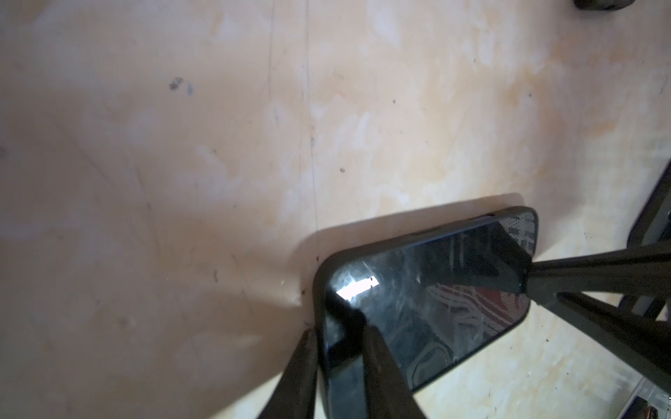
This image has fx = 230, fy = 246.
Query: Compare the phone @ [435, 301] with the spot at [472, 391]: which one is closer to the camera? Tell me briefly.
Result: Looks like the phone @ [435, 301].
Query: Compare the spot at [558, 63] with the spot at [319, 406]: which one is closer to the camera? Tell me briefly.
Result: Looks like the spot at [319, 406].
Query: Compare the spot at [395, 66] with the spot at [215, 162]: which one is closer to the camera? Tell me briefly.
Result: Looks like the spot at [215, 162].
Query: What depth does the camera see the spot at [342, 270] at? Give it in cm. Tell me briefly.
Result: It's roughly 9.1 cm from the lens.
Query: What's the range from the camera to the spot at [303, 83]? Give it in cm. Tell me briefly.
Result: That's 8.3 cm.
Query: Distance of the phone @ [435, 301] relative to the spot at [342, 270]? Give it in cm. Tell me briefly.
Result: About 5.6 cm apart.
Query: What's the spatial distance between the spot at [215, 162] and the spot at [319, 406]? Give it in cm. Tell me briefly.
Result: The distance is about 10.3 cm.
